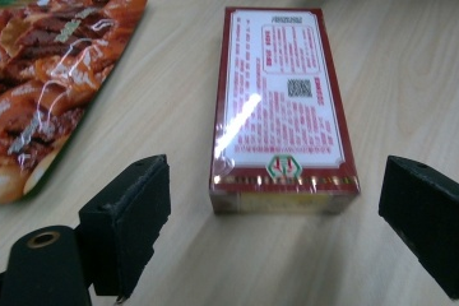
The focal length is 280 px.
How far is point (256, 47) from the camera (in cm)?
14.5
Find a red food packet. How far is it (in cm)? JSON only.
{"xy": [55, 41], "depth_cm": 16.6}
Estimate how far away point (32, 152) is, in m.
0.130
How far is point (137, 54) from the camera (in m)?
0.176
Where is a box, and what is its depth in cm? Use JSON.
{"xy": [283, 168], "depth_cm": 11.0}
